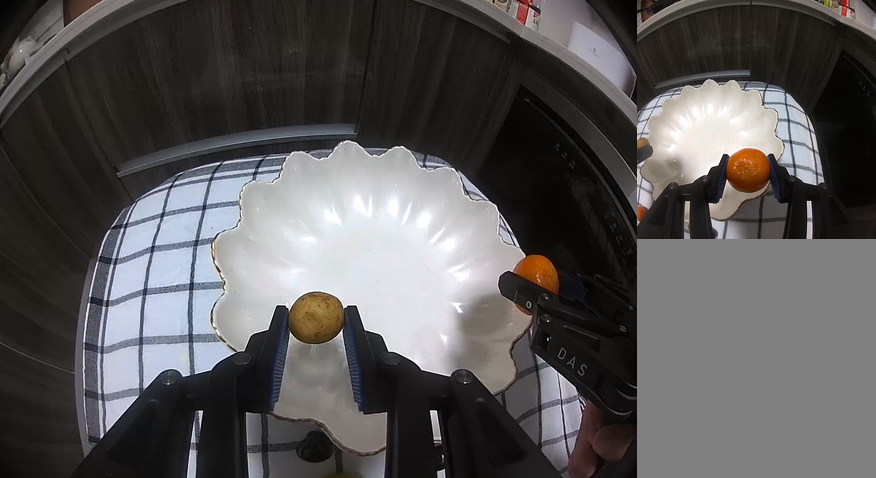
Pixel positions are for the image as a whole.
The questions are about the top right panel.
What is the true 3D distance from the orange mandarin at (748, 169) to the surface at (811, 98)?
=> Roughly 67.6 cm in a straight line.
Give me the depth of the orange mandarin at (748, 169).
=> 8.7 cm, roughly.
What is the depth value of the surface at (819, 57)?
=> Estimated at 42.3 cm.
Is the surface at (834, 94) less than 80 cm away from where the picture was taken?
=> yes
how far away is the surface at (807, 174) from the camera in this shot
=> That's 19.2 cm.
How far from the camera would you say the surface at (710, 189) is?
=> I'd say 6.2 cm.
